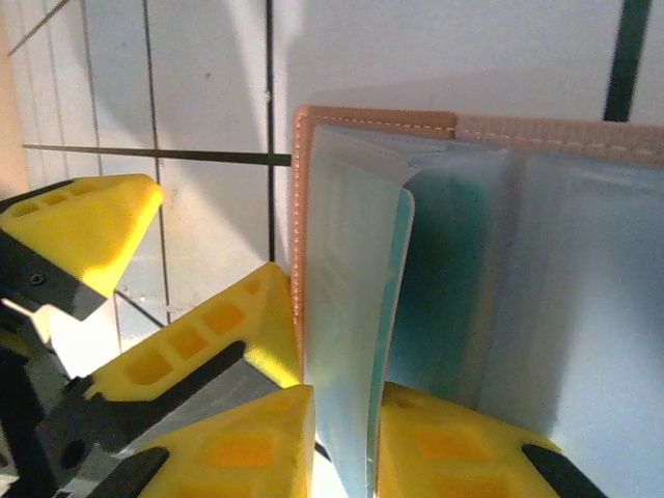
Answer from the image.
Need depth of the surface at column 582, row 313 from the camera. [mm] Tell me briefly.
It's about 70 mm away.
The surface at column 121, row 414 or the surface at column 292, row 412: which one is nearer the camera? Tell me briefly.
The surface at column 292, row 412, I think.
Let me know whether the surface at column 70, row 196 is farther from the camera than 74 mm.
yes
